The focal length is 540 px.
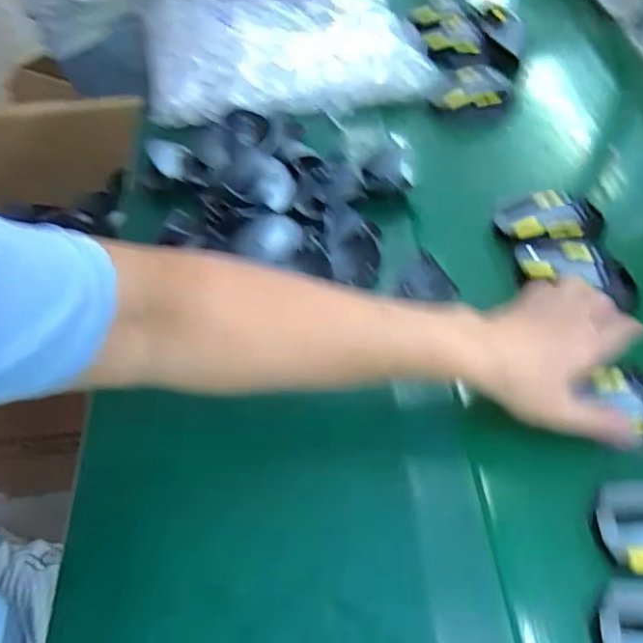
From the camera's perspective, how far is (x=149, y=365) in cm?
34.8

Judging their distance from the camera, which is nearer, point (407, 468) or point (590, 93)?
point (407, 468)

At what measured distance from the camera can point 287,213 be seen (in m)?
0.569

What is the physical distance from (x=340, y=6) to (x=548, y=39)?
37.5cm

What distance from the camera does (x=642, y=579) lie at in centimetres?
32.0

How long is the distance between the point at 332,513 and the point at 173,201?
1.244 ft

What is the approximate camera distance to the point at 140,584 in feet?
1.159

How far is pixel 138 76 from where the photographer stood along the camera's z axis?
116.4 centimetres

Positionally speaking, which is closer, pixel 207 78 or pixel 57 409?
pixel 207 78

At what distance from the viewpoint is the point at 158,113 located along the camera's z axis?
2.291 feet

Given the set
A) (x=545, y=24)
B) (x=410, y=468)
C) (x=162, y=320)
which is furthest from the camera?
(x=545, y=24)

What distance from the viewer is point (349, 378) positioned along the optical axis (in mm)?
376

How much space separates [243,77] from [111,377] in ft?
1.553

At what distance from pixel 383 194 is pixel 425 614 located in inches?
16.38

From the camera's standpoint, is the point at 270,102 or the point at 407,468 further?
the point at 270,102

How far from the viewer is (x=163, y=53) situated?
2.464 feet

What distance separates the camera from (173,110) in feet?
2.287

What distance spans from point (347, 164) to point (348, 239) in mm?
144

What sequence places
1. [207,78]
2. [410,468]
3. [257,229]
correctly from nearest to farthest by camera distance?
1. [410,468]
2. [257,229]
3. [207,78]

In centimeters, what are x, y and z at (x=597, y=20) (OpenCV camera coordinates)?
(43.7, -45.8, 89.4)

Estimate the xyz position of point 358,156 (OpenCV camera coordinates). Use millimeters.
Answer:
(47, -180, 653)

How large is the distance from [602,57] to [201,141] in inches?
24.70

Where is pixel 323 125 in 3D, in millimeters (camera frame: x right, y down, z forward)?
(8, -230, 708)
